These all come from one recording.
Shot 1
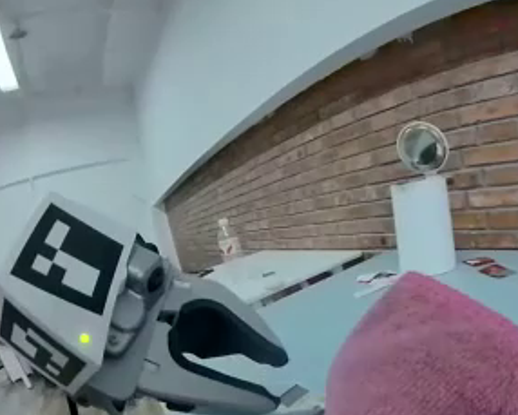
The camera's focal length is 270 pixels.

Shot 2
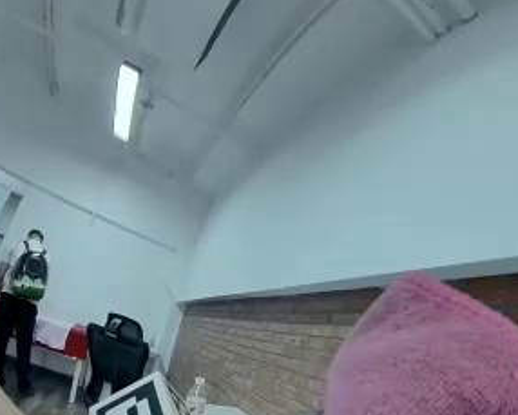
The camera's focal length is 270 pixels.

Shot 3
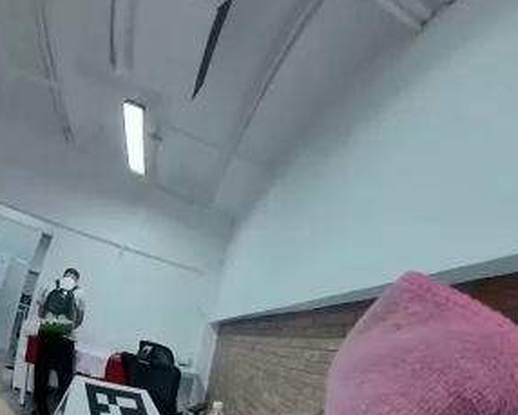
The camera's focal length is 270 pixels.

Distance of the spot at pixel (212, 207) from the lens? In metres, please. About 4.75 m
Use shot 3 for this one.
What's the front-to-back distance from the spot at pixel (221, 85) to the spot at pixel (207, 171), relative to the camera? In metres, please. About 1.24 m
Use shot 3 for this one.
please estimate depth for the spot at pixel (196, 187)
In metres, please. About 4.40 m
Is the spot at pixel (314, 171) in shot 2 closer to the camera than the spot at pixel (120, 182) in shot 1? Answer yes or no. Yes
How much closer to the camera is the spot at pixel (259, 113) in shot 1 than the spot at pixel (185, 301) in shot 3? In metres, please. 2.67 m
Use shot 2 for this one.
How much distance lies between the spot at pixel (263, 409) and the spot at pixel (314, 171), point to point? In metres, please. About 1.34 m
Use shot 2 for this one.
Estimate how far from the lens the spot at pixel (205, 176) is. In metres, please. About 4.31 m
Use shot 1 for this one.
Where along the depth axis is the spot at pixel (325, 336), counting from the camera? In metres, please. About 0.39 m
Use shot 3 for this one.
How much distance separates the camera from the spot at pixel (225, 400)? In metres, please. About 2.35 m
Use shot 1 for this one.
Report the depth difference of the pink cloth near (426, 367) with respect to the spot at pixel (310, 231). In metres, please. About -1.21 m
